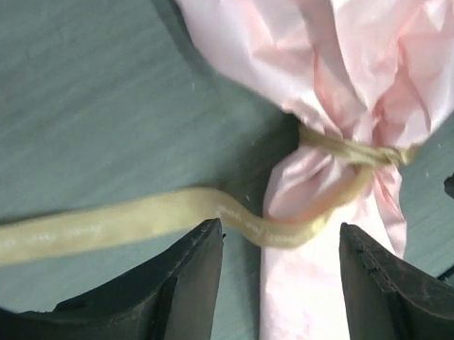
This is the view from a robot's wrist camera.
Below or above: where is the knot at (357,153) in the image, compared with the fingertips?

above

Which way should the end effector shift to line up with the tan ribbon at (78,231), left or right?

left

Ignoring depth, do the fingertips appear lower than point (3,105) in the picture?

yes

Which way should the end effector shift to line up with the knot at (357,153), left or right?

right

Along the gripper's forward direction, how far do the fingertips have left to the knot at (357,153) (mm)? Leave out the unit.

67

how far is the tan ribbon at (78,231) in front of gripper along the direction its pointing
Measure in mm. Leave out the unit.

42

